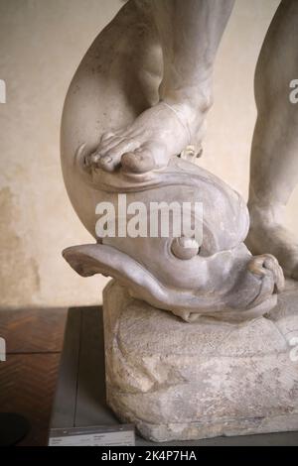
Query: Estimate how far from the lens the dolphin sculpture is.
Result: roughly 1.53 m
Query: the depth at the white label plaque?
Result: roughly 1.49 m
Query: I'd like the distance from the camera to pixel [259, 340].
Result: roughly 1.58 m
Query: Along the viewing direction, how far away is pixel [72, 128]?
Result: roughly 1.66 m
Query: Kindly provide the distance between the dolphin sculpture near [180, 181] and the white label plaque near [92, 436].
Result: roughly 0.57 m
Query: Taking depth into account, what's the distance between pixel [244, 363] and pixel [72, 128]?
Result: roughly 0.66 m
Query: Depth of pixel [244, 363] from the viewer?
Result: roughly 1.55 m
